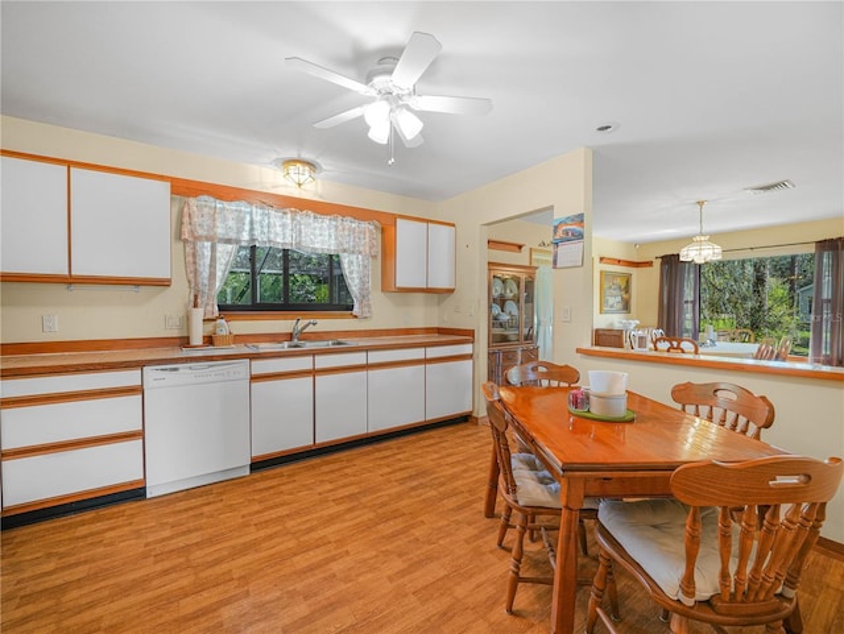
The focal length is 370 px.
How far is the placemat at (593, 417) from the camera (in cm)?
165.7
